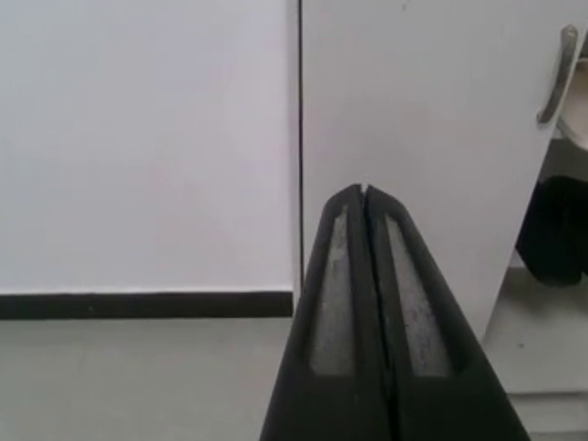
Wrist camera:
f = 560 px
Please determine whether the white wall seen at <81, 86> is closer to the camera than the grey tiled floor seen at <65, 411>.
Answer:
yes
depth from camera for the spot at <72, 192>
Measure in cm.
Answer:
approx. 94.9 cm
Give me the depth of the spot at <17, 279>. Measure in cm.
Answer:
approx. 108.9 cm
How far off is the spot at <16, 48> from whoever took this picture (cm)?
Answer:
approx. 78.4 cm
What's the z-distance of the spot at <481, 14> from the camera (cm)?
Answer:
approx. 45.9 cm
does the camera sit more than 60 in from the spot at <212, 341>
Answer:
no
